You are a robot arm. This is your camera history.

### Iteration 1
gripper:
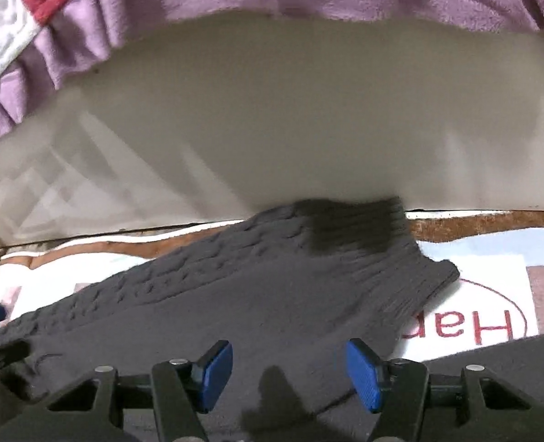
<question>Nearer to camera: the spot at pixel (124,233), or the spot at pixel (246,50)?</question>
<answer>The spot at pixel (246,50)</answer>
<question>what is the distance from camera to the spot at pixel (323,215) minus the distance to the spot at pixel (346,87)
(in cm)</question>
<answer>About 6.0 cm</answer>
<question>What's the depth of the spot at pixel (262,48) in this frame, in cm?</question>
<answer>About 18.1 cm</answer>

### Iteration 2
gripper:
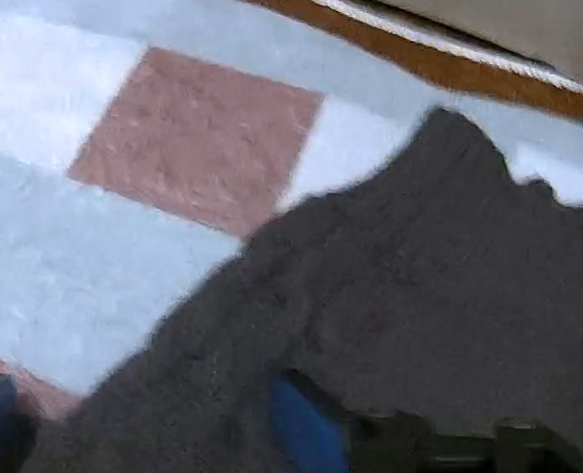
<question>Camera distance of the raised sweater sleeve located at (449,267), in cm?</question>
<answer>About 18.5 cm</answer>
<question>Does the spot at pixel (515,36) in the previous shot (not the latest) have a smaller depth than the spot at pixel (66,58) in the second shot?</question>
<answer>Yes</answer>
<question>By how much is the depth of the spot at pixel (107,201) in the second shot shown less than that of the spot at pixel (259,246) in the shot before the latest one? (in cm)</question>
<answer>6.2 cm</answer>

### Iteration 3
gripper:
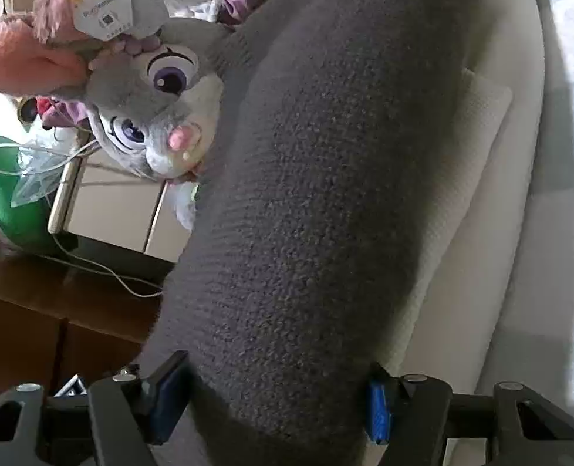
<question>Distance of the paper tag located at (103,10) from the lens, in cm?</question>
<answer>About 34.3 cm</answer>
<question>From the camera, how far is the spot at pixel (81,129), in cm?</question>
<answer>About 62.2 cm</answer>
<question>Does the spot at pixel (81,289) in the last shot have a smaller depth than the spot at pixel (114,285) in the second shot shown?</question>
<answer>No</answer>
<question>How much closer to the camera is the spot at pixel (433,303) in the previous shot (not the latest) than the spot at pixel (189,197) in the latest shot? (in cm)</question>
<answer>32.7 cm</answer>
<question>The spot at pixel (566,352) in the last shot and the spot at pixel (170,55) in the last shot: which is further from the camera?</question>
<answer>The spot at pixel (170,55) in the last shot</answer>
